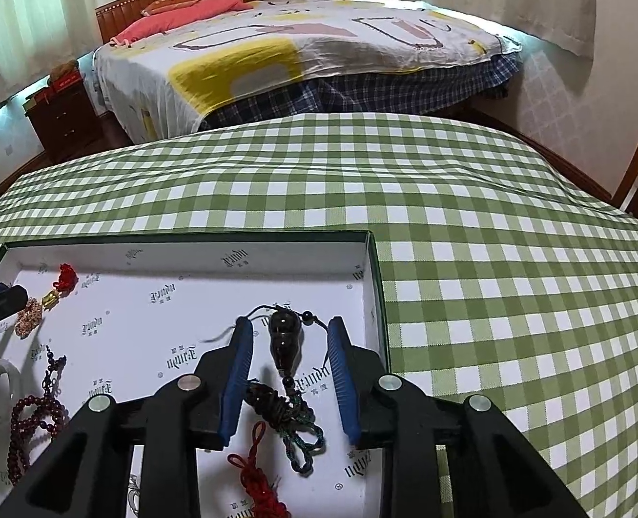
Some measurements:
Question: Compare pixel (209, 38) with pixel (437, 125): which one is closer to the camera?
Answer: pixel (437, 125)

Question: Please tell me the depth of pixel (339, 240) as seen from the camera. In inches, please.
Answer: 6.3

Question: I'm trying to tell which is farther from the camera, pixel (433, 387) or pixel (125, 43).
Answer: pixel (125, 43)

